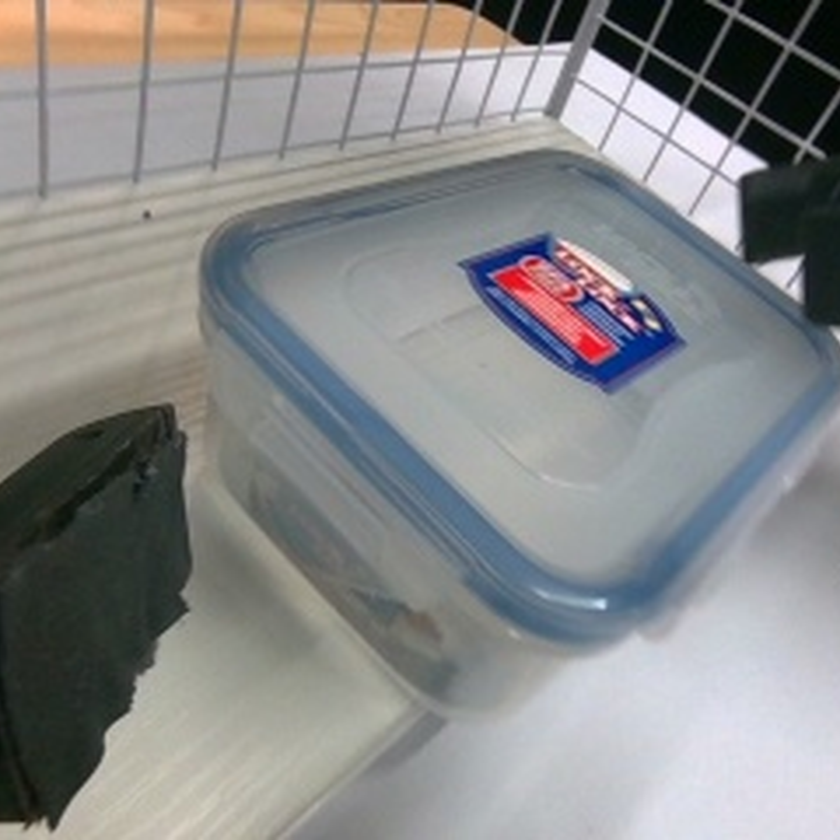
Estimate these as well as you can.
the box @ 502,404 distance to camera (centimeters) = 12.3
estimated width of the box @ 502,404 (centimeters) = 9.5
